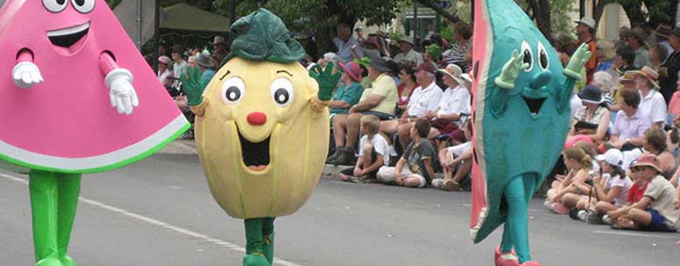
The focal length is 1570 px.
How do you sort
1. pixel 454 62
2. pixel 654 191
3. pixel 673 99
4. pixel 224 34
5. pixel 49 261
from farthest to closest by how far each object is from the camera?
pixel 224 34 > pixel 454 62 > pixel 673 99 > pixel 654 191 > pixel 49 261

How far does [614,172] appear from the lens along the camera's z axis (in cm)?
1538

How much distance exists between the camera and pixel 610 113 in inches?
706

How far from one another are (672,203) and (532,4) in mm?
7988

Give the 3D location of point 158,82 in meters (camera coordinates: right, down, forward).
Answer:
(-1.20, -0.33, 10.29)

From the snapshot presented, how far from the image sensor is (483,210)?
1090 centimetres

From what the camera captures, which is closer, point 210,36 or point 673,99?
point 673,99

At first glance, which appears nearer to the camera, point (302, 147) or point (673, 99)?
point (302, 147)

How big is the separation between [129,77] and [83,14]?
0.63 metres

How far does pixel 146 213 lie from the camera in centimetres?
1493

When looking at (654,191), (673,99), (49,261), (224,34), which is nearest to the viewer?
(49,261)

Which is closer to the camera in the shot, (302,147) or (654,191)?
(302,147)

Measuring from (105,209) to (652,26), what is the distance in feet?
53.3

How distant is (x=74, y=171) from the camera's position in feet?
32.2

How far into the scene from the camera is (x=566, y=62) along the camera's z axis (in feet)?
63.7

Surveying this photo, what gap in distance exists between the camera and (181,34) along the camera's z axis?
3520 cm

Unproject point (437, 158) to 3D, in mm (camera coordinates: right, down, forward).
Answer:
(1220, 315, 19644)

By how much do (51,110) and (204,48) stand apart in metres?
27.6

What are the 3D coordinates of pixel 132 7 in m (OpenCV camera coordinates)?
(-3.53, -2.14, 26.64)

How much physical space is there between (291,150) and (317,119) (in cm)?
31

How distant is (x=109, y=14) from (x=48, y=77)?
2.23ft

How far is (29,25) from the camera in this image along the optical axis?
986 cm

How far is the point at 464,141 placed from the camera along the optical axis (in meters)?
19.3
